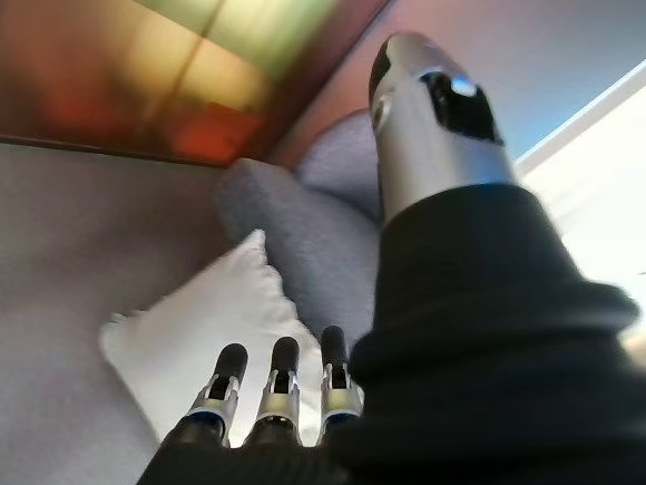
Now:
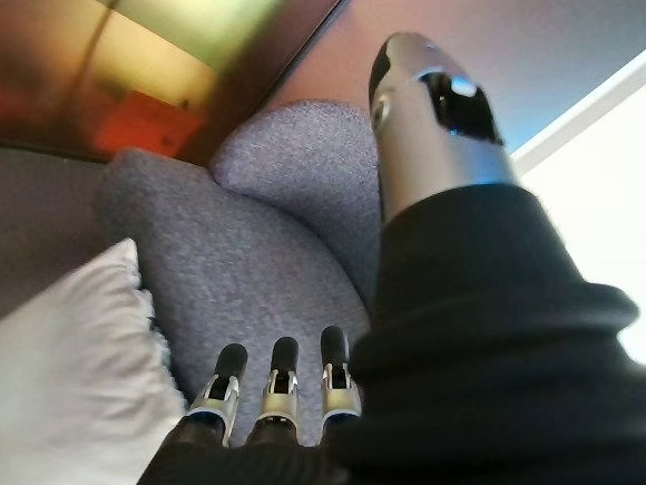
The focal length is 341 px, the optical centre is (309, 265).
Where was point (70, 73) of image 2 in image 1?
[167, 91]
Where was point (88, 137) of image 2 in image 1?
[173, 143]
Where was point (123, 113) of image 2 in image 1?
[200, 121]
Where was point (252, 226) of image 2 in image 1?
[329, 216]
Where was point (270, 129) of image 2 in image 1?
[339, 136]
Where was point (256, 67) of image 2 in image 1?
[306, 72]
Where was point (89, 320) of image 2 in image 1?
[247, 286]
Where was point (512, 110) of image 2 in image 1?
[538, 103]
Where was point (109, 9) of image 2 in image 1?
[201, 37]
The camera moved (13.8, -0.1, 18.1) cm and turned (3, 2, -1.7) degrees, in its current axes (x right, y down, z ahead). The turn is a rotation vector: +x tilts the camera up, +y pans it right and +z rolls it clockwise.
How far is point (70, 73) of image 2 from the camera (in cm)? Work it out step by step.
Same point in image 1: (167, 91)
Lens distortion: small
Corrected for the turn = (167, 91) rotated by (-3, -2, 1.7) degrees = (162, 106)
Disparity in x = 162 − 70 = 92 px
Pixels from centre = 162 − 309 = -147 px
Depth = (focal length × move right − pixels from centre × move ahead) ÷ disparity = (341 × 13.8 − (-147) × 18.1) ÷ 92 = (4705.8 − (-2660.7)) ÷ 92 = 7366.5 ÷ 92 = 80.1 cm
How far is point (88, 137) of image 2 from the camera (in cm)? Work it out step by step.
Same point in image 1: (173, 143)
Lens distortion: small
Corrected for the turn = (173, 143) rotated by (-3, -2, 1.7) degrees = (165, 157)
Disparity in x = 165 − 88 = 77 px
Pixels from centre = 165 − 309 = -144 px
Depth = (focal length × move right − pixels from centre × move ahead) ÷ disparity = (341 × 13.8 − (-144) × 18.1) ÷ 77 = (4705.8 − (-2606.4)) ÷ 77 = 7312.2 ÷ 77 = 95.0 cm
